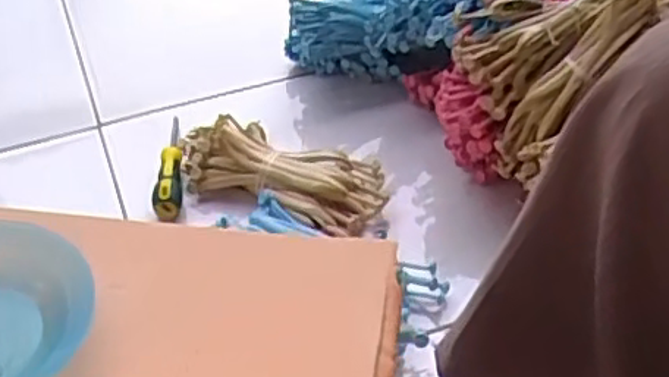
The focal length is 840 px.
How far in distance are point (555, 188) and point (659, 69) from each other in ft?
0.28

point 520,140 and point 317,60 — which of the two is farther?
point 317,60

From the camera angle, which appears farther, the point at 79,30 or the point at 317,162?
the point at 79,30

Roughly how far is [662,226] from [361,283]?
5.99 inches

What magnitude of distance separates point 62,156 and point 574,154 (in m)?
0.69

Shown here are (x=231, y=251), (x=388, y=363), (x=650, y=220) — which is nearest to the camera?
(x=650, y=220)

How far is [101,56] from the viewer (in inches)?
54.80

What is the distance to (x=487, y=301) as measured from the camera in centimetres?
47.8

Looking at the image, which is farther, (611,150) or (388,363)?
(388,363)

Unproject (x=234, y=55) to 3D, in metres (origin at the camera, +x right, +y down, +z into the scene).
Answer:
(-0.180, -0.239, 1.489)

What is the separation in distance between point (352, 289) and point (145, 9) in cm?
97.8

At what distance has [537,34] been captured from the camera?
0.76 metres

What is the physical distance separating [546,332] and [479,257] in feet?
1.24

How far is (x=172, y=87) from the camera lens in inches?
60.04

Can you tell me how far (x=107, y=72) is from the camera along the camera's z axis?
142.3 cm

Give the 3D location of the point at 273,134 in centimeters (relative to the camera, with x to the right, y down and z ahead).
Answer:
(-7.6, -6.7, 103.6)

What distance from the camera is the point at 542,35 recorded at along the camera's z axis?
759 mm

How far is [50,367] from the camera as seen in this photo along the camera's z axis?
16.58 inches

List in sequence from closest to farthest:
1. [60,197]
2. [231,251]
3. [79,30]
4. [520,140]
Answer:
[231,251] → [520,140] → [60,197] → [79,30]

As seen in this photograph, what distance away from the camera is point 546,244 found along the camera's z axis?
0.44 metres

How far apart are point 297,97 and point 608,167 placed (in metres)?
0.66

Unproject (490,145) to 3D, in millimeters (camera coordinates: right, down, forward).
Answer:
(143, -39, 782)

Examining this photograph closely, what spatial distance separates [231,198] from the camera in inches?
32.38
